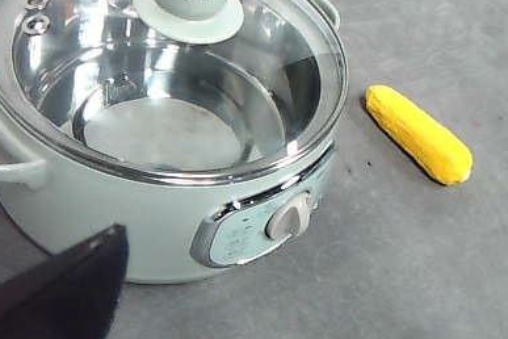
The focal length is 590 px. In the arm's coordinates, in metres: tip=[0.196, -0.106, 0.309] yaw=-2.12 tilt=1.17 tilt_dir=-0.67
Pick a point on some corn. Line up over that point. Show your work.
Corn: pixel (433, 146)
Going straight down, the gripper lands: below the picture
Offset right in the picture ~ 0.181 m
Offset up in the picture ~ 0.314 m
Picture right, in the arm's axes = (cos(yaw), sin(yaw)) = (cos(-2.12), sin(-2.12)) = (-0.522, -0.853)
Picture up, in the arm's axes = (-sin(yaw), cos(yaw)) = (0.853, -0.522)
Move = offset right * picture right + offset up * picture up = 0.181 * (-0.522, -0.853) + 0.314 * (0.853, -0.522) = (0.173, -0.318) m
Target = tip + move = (0.196, -0.106) + (0.173, -0.318) = (0.369, -0.424) m
Distance to move = sqrt(0.173**2 + (-0.318)**2) = 0.362 m
Lined up already (within 0.02 m)? 0.362 >= 0.02, so no
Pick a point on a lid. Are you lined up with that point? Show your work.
Lid: pixel (154, 54)
Going straight down, the gripper lands: below the picture
Offset right in the picture ~ -0.084 m
Offset up in the picture ~ 0.313 m
Picture right, in the arm's axes = (cos(yaw), sin(yaw)) = (cos(-2.12), sin(-2.12)) = (-0.522, -0.853)
Picture up, in the arm's axes = (-sin(yaw), cos(yaw)) = (0.853, -0.522)
Move = offset right * picture right + offset up * picture up = -0.084 * (-0.522, -0.853) + 0.313 * (0.853, -0.522) = (0.311, -0.092) m
Target = tip + move = (0.196, -0.106) + (0.311, -0.092) = (0.507, -0.198) m
Distance to move = sqrt(0.311**2 + (-0.092)**2) = 0.324 m
Lined up (within 0.02 m)? 0.324 >= 0.02, so no
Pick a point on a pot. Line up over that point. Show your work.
Pot: pixel (159, 93)
Going straight down, the gripper lands: below the picture
Offset right in the picture ~ -0.076 m
Offset up in the picture ~ 0.311 m
Picture right, in the arm's axes = (cos(yaw), sin(yaw)) = (cos(-2.12), sin(-2.12)) = (-0.522, -0.853)
Picture up, in the arm's axes = (-sin(yaw), cos(yaw)) = (0.853, -0.522)
Move = offset right * picture right + offset up * picture up = -0.076 * (-0.522, -0.853) + 0.311 * (0.853, -0.522) = (0.305, -0.098) m
Target = tip + move = (0.196, -0.106) + (0.305, -0.098) = (0.501, -0.204) m
Distance to move = sqrt(0.305**2 + (-0.098)**2) = 0.320 m
Lined up already (within 0.02 m)? 0.320 >= 0.02, so no
